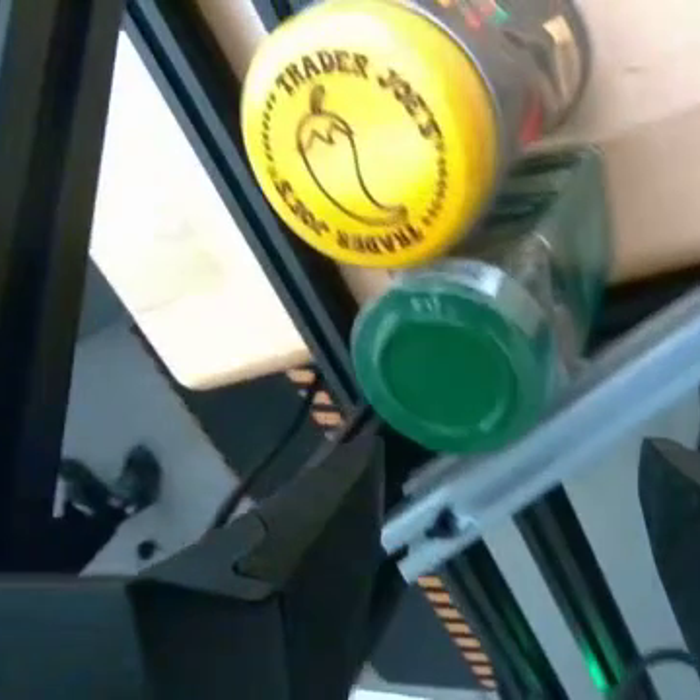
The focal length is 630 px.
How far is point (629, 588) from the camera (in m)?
0.312
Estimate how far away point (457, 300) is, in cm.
13.0
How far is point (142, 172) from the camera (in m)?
0.264
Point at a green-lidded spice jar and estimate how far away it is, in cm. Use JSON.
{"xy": [469, 333], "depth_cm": 13.2}
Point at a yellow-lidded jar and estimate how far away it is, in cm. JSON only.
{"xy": [370, 125], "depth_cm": 10.9}
